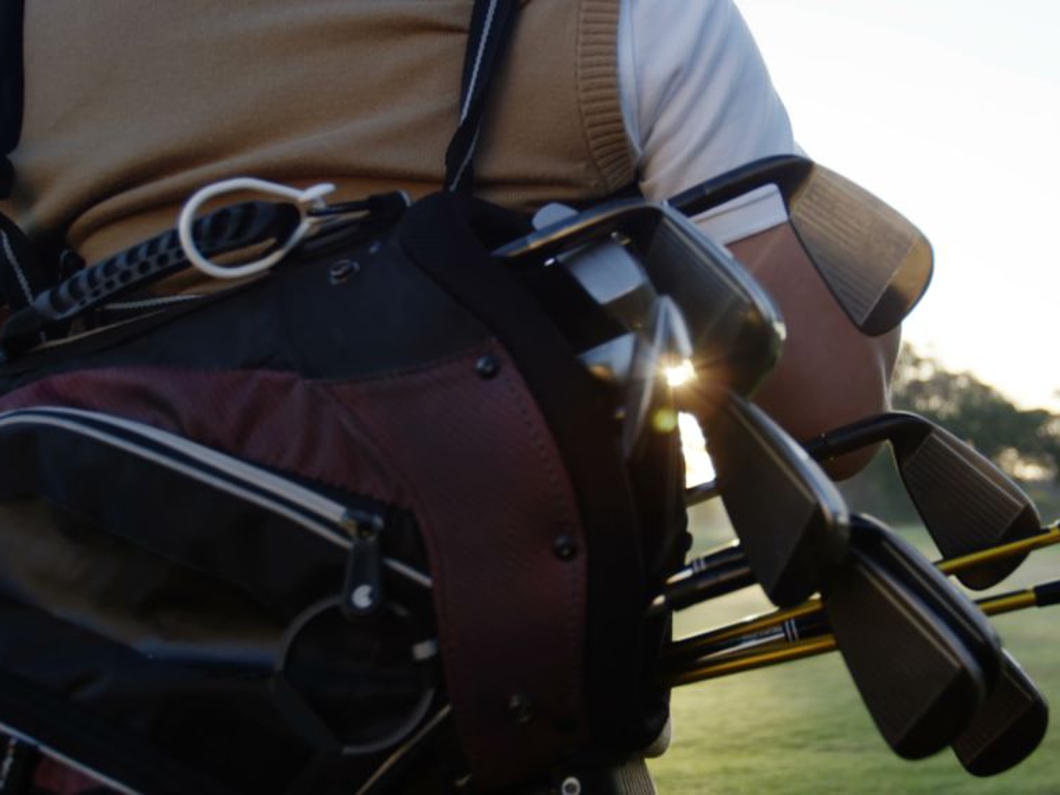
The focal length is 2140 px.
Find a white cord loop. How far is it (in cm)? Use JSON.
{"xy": [255, 186], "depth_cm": 117.6}
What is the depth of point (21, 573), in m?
1.164
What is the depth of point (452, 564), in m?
1.081
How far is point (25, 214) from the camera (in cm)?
130.7
